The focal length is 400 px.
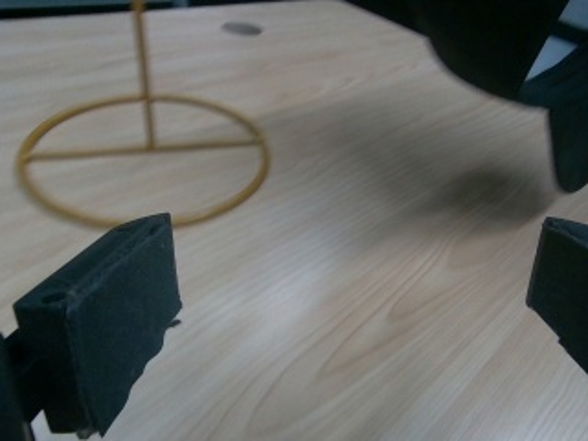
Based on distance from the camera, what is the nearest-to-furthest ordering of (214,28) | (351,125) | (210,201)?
(210,201) → (351,125) → (214,28)

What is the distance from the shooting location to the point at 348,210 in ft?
0.866

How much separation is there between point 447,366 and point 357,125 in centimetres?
22.8

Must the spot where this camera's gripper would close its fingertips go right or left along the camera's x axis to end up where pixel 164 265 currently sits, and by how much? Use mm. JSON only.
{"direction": "left", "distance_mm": 45}

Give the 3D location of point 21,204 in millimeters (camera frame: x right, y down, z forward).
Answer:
(-154, -9, 233)

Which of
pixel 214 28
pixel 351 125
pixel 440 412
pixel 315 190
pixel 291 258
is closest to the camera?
pixel 440 412

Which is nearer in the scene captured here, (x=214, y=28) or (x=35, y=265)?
(x=35, y=265)

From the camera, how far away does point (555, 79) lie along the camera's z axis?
174 mm

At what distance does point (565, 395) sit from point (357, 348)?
0.101 metres

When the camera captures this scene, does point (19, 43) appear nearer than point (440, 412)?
No

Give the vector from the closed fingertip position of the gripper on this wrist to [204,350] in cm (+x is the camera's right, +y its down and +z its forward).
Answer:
(-5.5, 5.0, 6.7)

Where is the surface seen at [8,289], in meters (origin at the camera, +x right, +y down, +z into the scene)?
(-0.132, 0.032, 0.192)

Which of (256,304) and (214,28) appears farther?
(214,28)

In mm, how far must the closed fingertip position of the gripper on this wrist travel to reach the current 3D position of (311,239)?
127

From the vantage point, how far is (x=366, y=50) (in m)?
0.506

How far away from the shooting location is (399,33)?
0.580 metres

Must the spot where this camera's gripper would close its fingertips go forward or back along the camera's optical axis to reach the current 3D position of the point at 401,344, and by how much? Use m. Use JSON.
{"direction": "forward", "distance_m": 0.080}

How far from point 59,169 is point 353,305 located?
0.658 ft

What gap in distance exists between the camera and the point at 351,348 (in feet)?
0.617

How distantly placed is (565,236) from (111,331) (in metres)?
0.091

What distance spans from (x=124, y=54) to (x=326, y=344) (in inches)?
14.13

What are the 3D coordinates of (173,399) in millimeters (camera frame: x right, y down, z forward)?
(-48, 72, 163)

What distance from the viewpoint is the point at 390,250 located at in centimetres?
24.0

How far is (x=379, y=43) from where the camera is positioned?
1.753 feet

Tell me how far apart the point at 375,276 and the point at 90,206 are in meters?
0.169

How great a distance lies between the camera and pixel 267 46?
0.465m

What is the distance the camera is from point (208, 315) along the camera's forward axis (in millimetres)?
193
